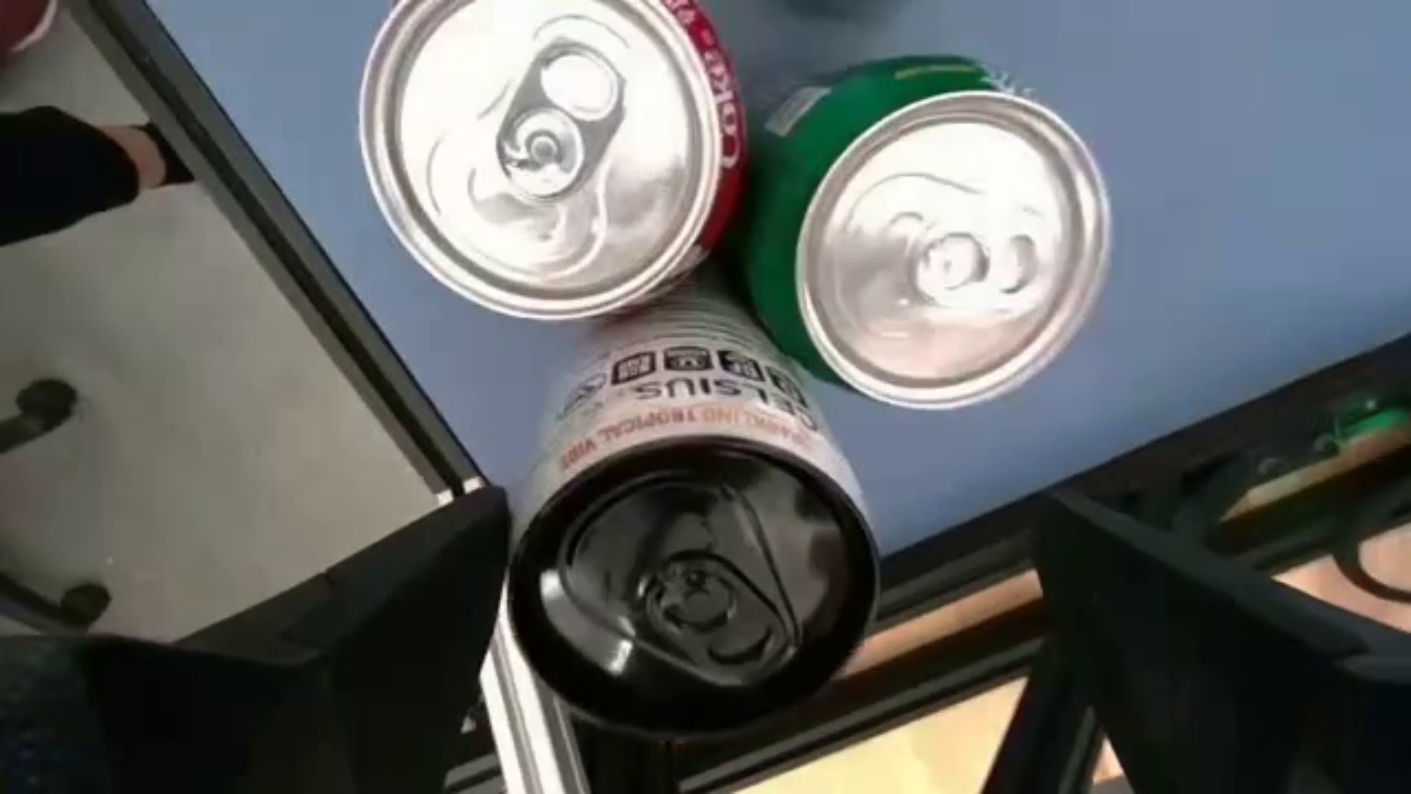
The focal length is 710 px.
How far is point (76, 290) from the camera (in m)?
0.896
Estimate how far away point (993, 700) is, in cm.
27.6
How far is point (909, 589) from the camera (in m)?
0.272
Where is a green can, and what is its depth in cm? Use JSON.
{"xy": [922, 239], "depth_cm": 10.7}
